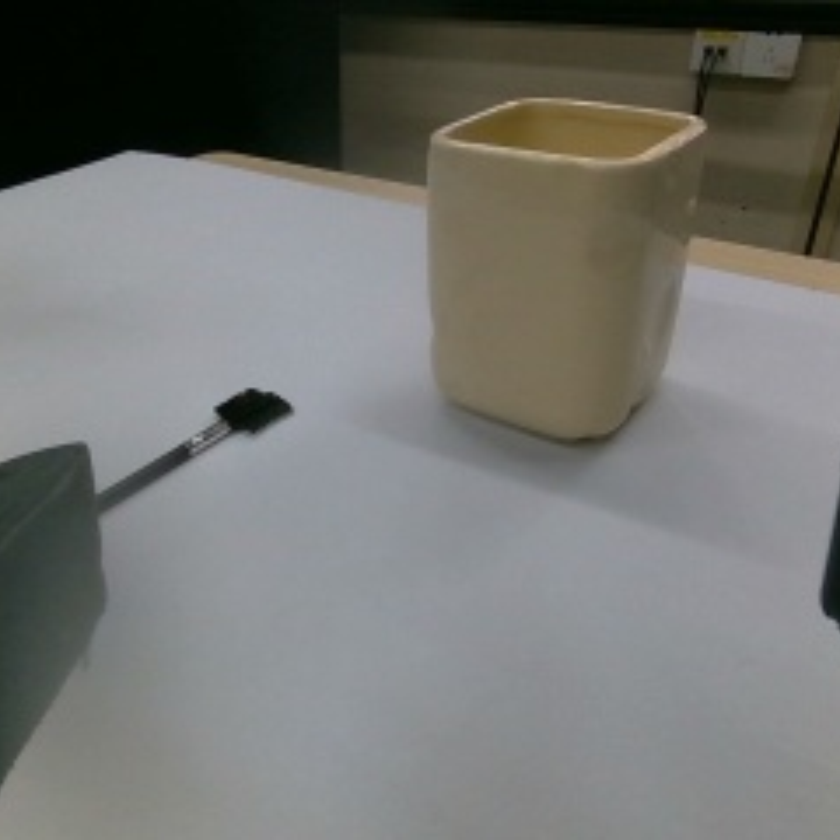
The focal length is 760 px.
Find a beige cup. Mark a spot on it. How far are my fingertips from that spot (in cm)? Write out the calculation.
Where the fingertips would meet: pixel (454, 462), depth: about 11.2 cm
Beige cup: pixel (561, 180), depth: about 23.9 cm
Forward = object depth - fingertip depth = 23.9 - 11.2 = 12.7 cm
Right of the fingertips: about 4.4 cm
Down from the fingertips: about -8.1 cm
Total distance = sqrt(forward^2 + right^2 + down^2) = sqrt(12.7^2 + 4.4^2 + (-8.1)^2) = 15.7 cm
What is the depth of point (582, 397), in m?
0.279
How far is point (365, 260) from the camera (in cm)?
46.4
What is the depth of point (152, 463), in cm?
29.4
